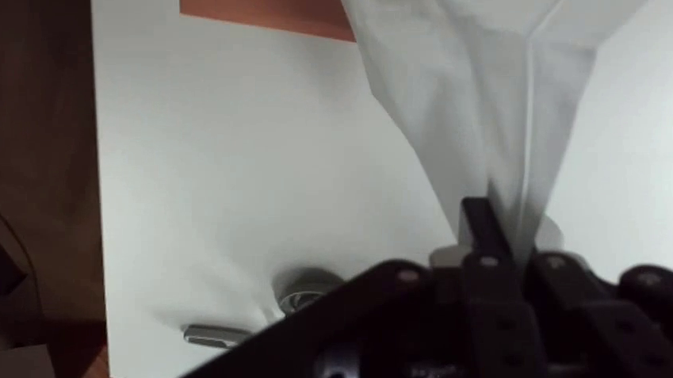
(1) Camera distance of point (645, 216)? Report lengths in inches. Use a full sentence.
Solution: In this image, the depth of point (645, 216) is roughly 19 in.
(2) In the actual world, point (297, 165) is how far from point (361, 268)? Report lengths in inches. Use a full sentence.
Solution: A straight line from point (297, 165) to point (361, 268) would be 5 in long.
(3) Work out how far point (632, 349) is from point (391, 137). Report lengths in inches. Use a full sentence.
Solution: Point (391, 137) lies at a distance from point (632, 349) of about 16 in.
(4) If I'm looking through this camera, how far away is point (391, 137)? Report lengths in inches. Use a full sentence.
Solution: In camera coordinates, point (391, 137) has a depth of 19 in.
